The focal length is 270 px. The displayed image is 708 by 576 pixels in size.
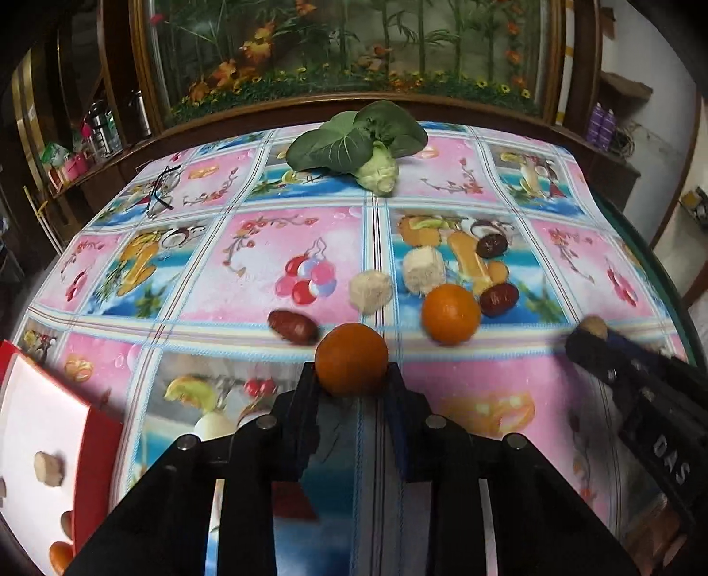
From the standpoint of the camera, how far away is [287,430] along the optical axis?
7.7cm

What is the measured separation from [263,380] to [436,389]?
83mm

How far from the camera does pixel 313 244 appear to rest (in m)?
0.189

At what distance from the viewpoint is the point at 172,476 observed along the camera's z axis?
1.96 inches

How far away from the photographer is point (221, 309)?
0.154m

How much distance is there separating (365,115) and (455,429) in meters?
0.252

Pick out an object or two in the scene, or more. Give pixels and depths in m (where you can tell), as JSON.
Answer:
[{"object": "orange", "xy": [352, 358], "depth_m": 0.100}, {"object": "red tray", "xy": [100, 448]}]

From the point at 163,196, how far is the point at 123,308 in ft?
0.623

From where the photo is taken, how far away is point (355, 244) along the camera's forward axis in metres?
0.187

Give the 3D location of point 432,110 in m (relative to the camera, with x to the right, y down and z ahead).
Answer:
(0.295, -0.682, 0.780)

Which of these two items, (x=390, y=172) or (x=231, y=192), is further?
(x=231, y=192)

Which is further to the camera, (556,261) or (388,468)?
(556,261)

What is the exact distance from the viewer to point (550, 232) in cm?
19.8

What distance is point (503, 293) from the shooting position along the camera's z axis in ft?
0.439

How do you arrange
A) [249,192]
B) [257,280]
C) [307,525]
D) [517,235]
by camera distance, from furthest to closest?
[249,192], [517,235], [257,280], [307,525]

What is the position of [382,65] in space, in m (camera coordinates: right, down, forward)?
(0.119, -0.870, 0.731)

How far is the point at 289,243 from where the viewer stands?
191mm
